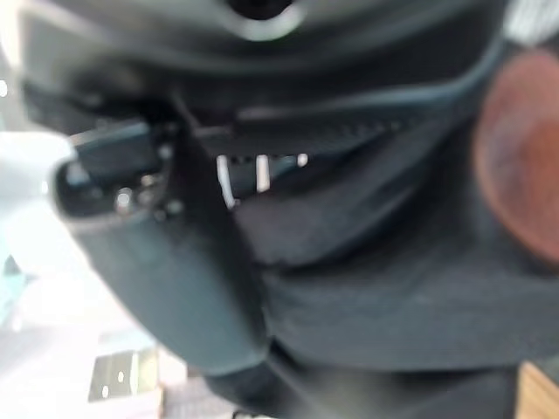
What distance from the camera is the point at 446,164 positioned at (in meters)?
0.087

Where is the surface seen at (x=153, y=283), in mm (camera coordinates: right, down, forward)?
(-32, 17, 68)

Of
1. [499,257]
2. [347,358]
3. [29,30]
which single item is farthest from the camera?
[347,358]

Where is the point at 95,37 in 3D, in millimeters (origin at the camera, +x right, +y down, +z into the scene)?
(-31, -31, 45)

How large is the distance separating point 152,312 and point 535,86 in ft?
0.442

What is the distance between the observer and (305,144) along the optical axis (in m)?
0.068

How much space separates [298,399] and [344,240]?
0.256ft

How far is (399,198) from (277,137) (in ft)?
0.147

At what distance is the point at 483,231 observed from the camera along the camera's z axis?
7.9 cm

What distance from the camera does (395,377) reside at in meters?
0.105

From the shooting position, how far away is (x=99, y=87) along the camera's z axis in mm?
54

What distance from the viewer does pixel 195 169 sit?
0.065 metres

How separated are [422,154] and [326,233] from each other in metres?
0.038

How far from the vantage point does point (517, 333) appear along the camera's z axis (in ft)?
0.274

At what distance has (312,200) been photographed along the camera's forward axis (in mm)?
86

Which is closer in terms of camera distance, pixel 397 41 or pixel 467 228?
pixel 397 41

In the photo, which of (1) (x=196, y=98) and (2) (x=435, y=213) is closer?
(1) (x=196, y=98)

